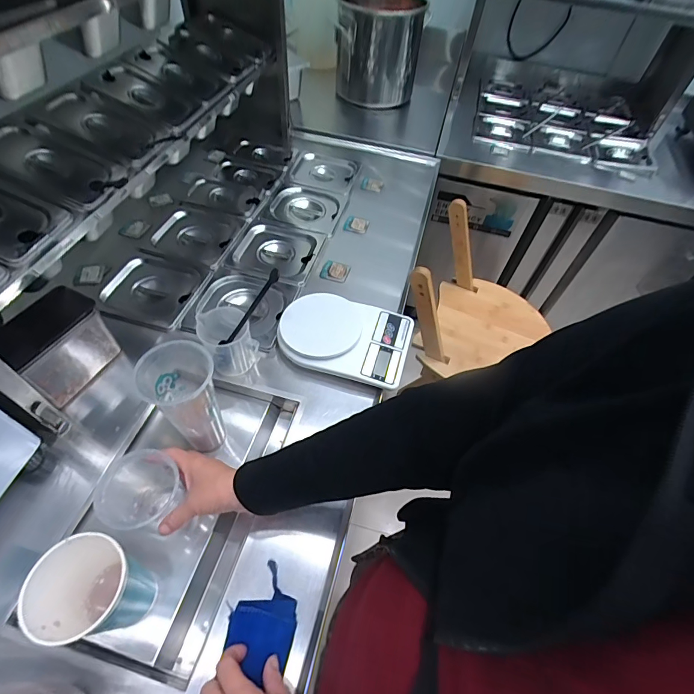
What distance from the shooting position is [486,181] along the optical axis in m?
1.072

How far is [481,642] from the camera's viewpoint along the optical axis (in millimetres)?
170

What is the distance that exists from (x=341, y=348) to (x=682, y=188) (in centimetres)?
113.4

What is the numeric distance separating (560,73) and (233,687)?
1883 millimetres

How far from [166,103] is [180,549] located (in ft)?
2.378

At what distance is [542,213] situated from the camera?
44.66 inches

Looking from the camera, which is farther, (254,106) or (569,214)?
(569,214)

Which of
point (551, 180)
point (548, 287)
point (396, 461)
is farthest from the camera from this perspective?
point (548, 287)

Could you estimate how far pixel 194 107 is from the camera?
69.8 centimetres

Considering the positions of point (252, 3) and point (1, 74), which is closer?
point (1, 74)

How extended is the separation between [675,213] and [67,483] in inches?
58.66

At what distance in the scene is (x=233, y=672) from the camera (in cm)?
36.6

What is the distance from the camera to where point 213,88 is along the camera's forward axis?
73.6cm

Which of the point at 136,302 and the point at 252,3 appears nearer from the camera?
the point at 136,302

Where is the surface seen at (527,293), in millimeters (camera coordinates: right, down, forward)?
(616, -183, 1327)

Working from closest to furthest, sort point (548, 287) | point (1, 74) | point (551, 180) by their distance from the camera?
point (1, 74) → point (551, 180) → point (548, 287)

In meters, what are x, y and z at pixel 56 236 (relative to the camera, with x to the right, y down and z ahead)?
(-0.363, -0.139, 0.487)

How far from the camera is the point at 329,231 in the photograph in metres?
0.822

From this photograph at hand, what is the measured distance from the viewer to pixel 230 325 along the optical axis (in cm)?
59.4

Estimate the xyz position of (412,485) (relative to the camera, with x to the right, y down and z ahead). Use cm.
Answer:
(6.3, 13.3, 37.4)

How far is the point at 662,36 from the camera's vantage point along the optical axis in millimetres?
1410

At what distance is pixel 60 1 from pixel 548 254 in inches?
48.90

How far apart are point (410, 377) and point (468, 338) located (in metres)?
0.580
